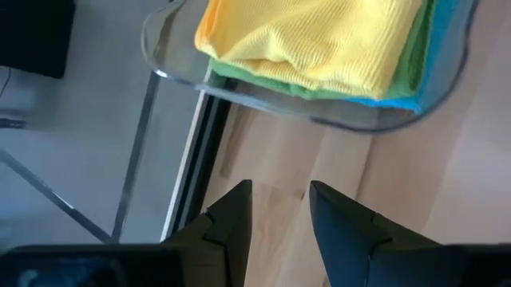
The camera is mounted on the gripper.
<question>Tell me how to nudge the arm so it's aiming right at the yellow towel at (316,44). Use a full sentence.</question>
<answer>The sideways and vertical offset from the gripper's axis to the yellow towel at (316,44) is 2.1 centimeters right and 5.9 centimeters up.</answer>
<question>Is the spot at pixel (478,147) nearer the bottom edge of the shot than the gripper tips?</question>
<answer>No.</answer>
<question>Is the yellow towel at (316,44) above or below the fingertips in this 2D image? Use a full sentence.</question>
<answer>In the 2D image, the yellow towel at (316,44) is above the fingertips.</answer>
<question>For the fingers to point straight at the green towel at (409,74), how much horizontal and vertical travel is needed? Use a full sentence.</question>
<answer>Pointing the fingers straight at the green towel at (409,74) calls for a shift of 6.3 centimeters right and 4.5 centimeters up.</answer>
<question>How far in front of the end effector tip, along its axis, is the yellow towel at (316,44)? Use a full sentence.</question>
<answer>Along the gripper's pointing direction, the yellow towel at (316,44) lies ahead of the fingertips by 4.9 centimeters.</answer>
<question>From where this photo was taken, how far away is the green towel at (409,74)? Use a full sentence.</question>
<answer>Looking through the camera, the green towel at (409,74) is about 12.4 centimeters away.</answer>
